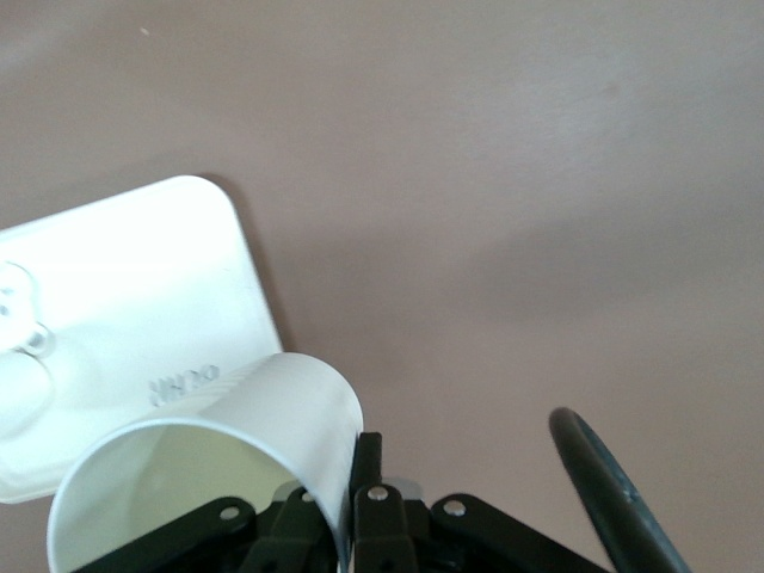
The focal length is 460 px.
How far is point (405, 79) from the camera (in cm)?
32.6
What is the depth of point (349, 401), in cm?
17.1
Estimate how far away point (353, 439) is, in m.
0.153
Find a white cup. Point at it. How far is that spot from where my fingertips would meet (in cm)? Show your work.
Where the fingertips would meet: at (354, 456), depth ~ 16.4 cm
White cup: at (271, 424), depth ~ 11.6 cm
Forward = object depth - fingertip depth = 11.6 - 16.4 = -4.8 cm
Right of the fingertips ~ -1.8 cm
Down from the fingertips ~ -2.6 cm
Distance = sqrt(forward**2 + right**2 + down**2) = sqrt((-4.8)**2 + (-1.8)**2 + (-2.6)**2) = 5.7 cm
